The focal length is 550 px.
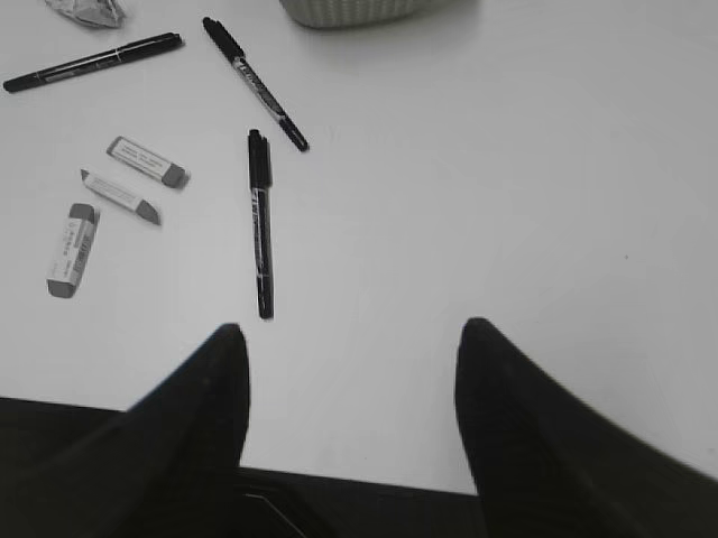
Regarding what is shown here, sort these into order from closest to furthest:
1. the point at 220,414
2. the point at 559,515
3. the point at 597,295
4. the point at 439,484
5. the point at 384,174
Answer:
1. the point at 559,515
2. the point at 220,414
3. the point at 439,484
4. the point at 597,295
5. the point at 384,174

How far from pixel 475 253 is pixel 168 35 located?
0.295 metres

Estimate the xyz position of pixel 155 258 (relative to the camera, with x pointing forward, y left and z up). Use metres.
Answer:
(0.390, 0.145, -0.007)

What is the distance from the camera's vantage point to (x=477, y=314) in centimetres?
37.3

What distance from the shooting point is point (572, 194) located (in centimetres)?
39.9

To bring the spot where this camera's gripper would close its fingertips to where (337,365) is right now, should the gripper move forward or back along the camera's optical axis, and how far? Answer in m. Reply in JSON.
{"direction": "forward", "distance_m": 0.244}

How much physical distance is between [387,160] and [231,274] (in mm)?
141

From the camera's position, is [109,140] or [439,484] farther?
[109,140]

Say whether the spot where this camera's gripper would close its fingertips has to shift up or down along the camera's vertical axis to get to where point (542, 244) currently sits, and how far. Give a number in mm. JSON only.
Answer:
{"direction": "up", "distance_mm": 27}

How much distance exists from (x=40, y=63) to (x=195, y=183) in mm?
170

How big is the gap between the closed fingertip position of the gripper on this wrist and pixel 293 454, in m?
0.255

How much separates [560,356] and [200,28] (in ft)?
1.221

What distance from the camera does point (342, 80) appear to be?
43.3cm

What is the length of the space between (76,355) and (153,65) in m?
0.229

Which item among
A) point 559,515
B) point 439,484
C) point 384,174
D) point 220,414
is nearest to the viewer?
point 559,515

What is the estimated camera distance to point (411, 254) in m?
0.387

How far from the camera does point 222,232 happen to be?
39.5cm

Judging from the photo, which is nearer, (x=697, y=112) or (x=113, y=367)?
(x=113, y=367)

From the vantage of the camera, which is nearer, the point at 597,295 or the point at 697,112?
the point at 597,295

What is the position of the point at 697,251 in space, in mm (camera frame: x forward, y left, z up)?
(384, -233, -3)

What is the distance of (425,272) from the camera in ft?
1.257

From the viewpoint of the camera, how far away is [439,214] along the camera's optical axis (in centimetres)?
39.6

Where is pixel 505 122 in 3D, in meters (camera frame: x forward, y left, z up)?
(0.419, -0.109, 0.095)

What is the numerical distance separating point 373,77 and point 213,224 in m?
0.168

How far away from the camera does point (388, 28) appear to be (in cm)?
44.7

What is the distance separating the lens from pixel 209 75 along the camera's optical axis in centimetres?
43.7

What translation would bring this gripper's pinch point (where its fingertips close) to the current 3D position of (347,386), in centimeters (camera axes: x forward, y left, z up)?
(24.0, 0.8, -6.5)
